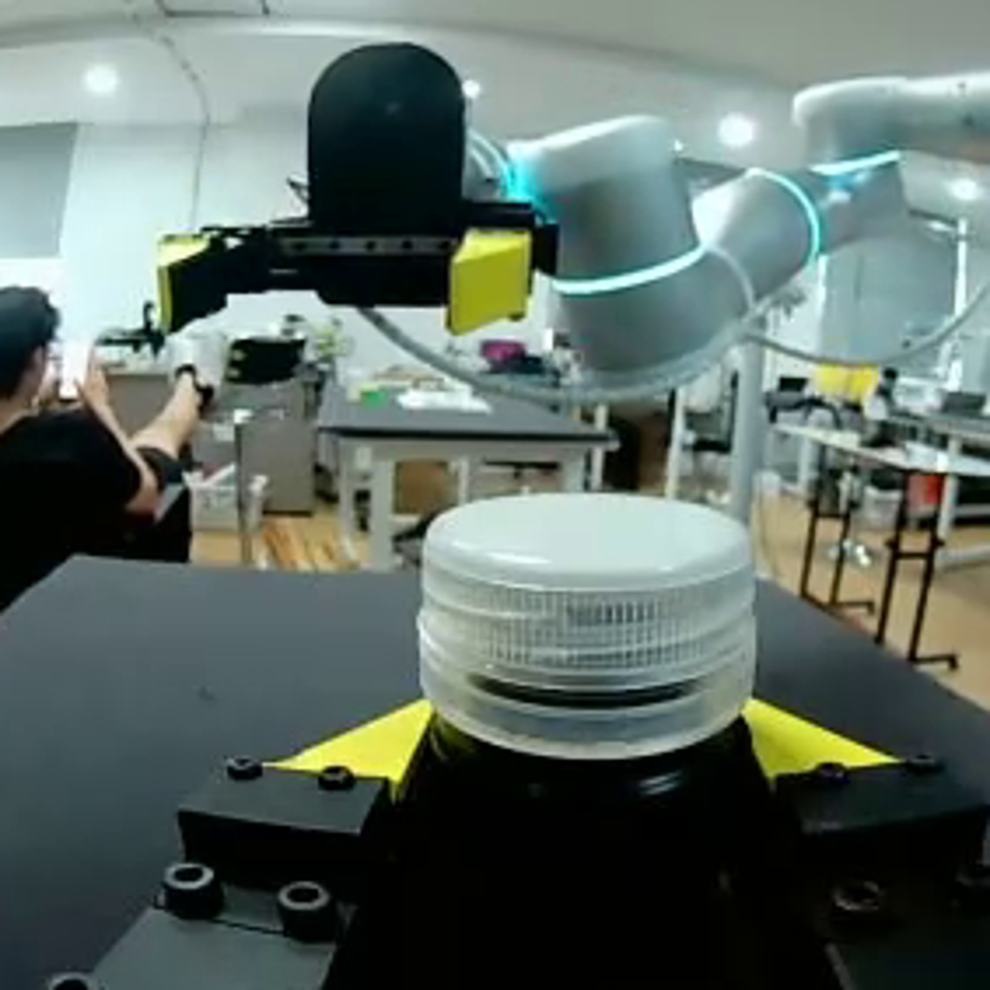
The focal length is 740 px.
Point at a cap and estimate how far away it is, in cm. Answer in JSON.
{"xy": [582, 617], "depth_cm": 8.2}
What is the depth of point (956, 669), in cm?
241.4
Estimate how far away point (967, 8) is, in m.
2.525
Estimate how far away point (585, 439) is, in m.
2.028
